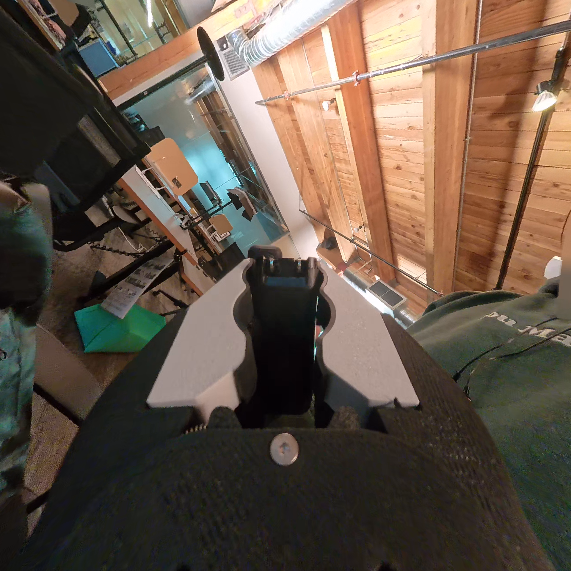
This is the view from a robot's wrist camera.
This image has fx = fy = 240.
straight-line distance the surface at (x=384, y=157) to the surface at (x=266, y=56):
6.5 feet
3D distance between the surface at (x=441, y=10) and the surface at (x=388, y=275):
12.8 feet
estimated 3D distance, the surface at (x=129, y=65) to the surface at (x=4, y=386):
13.2 feet
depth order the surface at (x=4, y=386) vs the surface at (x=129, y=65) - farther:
the surface at (x=129, y=65)
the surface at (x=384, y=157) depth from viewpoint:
11.0 feet
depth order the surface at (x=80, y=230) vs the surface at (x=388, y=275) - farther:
the surface at (x=388, y=275)
